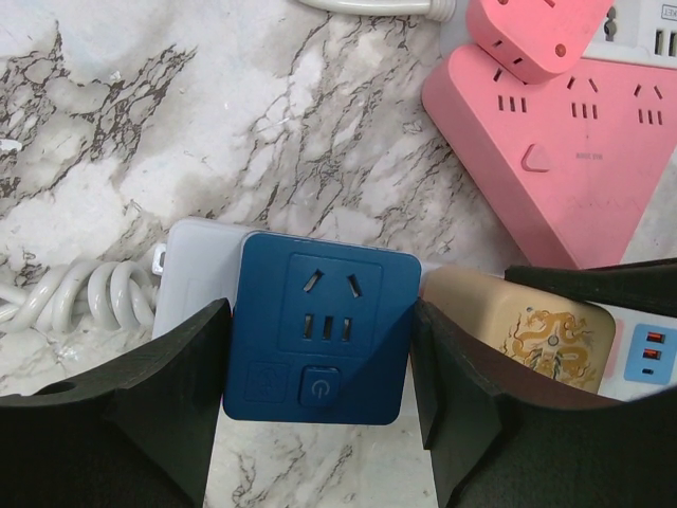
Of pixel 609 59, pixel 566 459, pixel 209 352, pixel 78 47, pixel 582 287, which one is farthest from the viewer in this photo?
pixel 609 59

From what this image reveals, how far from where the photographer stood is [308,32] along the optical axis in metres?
0.208

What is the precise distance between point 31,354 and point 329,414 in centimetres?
15.5

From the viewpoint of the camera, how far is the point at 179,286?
168mm

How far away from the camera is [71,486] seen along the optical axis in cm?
6.1

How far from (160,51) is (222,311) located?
13.8cm

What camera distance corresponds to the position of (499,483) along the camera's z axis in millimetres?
71

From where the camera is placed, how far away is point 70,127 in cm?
18.8

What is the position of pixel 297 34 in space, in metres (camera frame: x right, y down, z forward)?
(-0.022, -0.113, 0.206)

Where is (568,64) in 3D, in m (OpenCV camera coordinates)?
(0.105, -0.090, 0.190)

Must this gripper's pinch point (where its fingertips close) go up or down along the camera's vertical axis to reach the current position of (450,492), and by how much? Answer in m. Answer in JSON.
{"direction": "down", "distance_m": 0.036}

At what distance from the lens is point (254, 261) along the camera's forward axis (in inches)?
5.00

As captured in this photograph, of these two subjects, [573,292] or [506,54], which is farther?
[506,54]

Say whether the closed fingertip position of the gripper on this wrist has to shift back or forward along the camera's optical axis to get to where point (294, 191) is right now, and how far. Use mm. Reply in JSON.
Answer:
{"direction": "forward", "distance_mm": 65}

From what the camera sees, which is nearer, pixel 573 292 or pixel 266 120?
pixel 573 292

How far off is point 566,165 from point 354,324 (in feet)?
0.489

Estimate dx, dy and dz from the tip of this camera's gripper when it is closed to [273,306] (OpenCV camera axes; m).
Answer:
(-0.015, -0.004, -0.020)

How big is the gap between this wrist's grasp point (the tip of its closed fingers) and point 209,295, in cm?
5.3

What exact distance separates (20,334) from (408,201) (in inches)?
7.96

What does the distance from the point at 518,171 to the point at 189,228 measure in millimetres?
154

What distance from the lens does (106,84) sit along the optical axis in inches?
7.46

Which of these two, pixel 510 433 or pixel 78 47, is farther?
pixel 78 47

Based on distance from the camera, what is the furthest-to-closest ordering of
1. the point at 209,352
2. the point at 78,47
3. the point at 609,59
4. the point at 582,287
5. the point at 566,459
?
the point at 609,59 → the point at 78,47 → the point at 582,287 → the point at 209,352 → the point at 566,459

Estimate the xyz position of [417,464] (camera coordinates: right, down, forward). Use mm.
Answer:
(45, 122, 246)

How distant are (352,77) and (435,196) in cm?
7.7

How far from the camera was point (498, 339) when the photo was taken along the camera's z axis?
0.472ft

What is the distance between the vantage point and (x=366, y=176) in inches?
8.73
